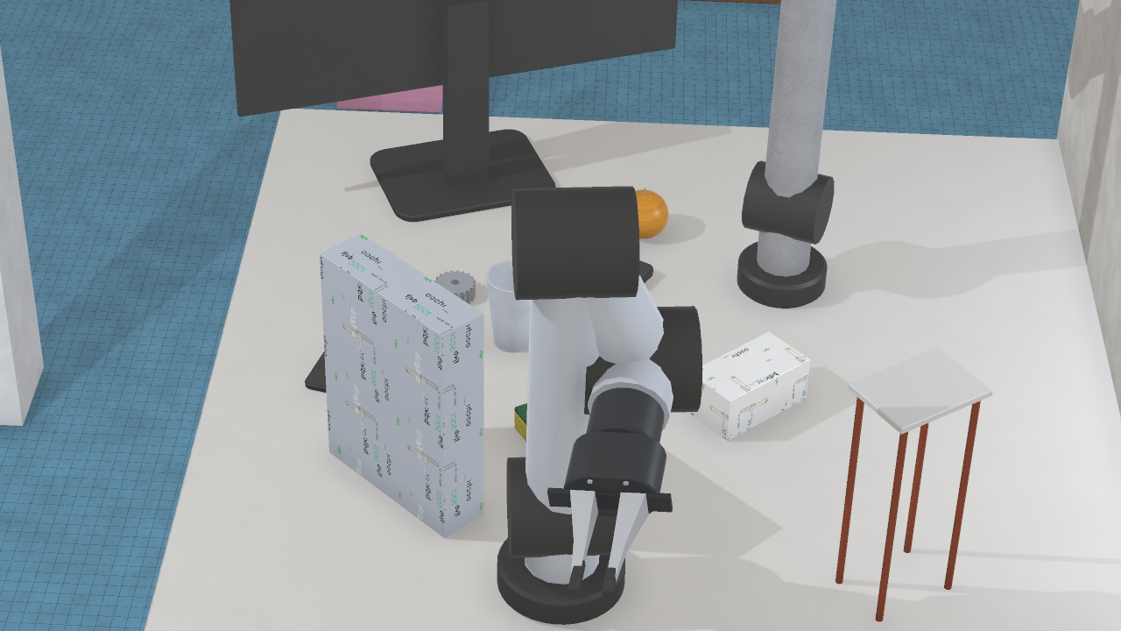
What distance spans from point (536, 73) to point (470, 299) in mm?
2167

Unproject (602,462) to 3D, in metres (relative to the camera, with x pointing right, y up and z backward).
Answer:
(0.039, -0.137, -2.255)

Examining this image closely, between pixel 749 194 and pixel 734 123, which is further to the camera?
pixel 734 123

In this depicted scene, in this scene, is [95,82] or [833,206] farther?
[95,82]

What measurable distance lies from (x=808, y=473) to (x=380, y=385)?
506 millimetres

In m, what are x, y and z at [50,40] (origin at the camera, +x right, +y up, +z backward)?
(-1.093, 0.588, -5.177)

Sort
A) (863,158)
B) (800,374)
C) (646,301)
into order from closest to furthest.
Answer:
1. (646,301)
2. (800,374)
3. (863,158)

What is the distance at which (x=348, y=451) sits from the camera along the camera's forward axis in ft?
8.94

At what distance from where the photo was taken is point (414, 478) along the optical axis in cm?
264.0

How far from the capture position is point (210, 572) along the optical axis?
259.5 centimetres

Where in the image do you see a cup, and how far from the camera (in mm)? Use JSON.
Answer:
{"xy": [507, 309], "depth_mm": 2871}

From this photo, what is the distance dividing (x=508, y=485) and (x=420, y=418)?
127mm

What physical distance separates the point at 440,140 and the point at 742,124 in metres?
1.77

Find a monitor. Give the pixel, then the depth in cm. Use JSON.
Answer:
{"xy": [427, 53], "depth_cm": 309.0}

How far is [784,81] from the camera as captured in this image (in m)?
2.85

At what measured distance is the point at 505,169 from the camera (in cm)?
322.4

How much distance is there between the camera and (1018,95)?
5.07m

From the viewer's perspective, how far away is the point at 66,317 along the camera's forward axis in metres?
4.38

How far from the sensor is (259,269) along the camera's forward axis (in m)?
3.05
